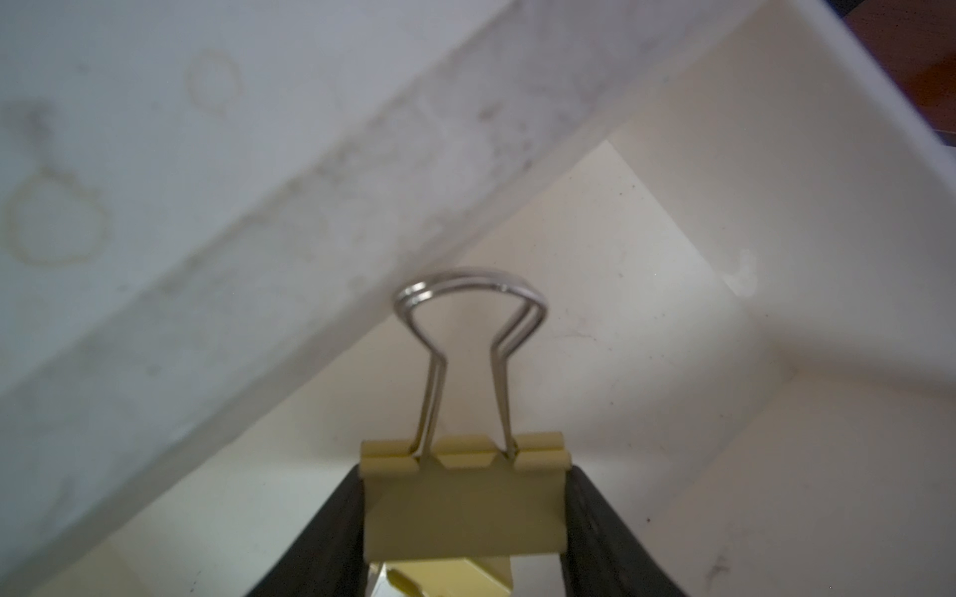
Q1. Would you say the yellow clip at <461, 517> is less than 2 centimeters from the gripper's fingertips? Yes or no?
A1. yes

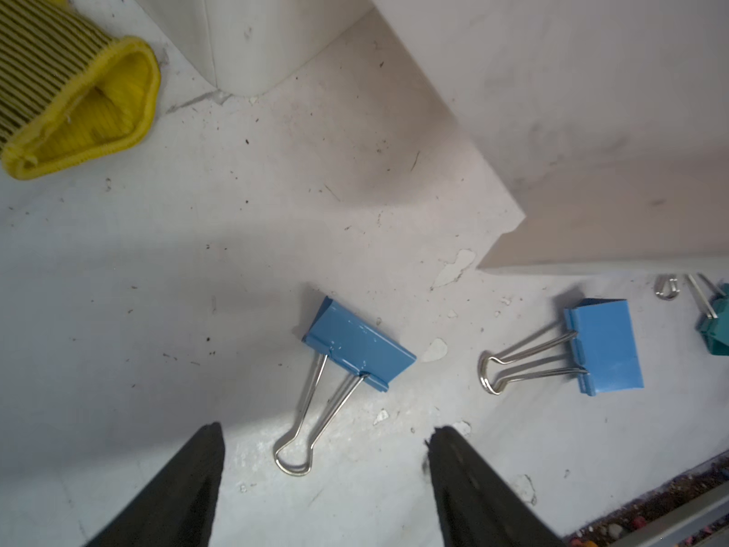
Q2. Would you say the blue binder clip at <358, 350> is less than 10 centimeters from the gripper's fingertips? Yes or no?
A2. yes

